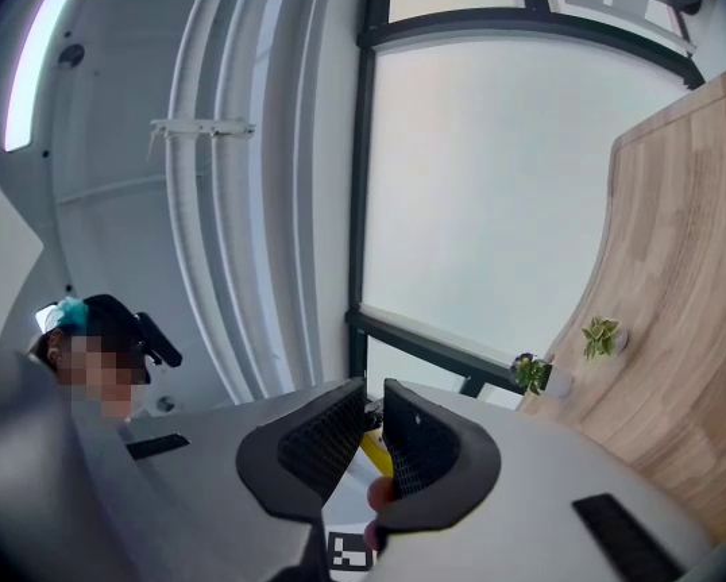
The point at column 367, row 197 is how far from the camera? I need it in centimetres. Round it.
The depth is 108 centimetres.
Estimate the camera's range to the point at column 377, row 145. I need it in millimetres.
928 millimetres or so.
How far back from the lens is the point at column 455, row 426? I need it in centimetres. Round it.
I'd say 6 centimetres.
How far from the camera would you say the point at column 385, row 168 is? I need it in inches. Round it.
Its depth is about 38 inches.
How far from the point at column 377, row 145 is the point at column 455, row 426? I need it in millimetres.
approx 1191 millimetres
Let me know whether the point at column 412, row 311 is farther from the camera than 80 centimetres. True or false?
True
